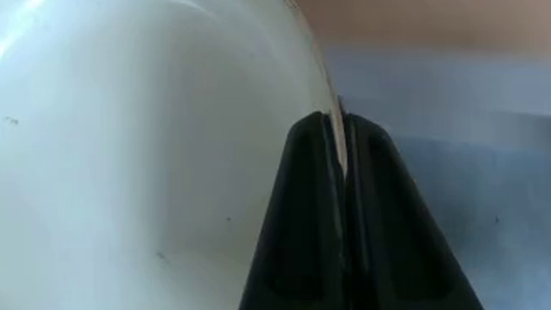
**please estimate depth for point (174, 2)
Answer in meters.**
0.153 m

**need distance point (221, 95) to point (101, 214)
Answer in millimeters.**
50 mm

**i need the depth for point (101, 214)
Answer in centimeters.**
16.1 cm

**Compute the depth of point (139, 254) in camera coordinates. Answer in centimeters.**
15.8 cm

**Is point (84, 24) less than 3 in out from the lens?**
no

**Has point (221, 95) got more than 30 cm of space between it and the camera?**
no

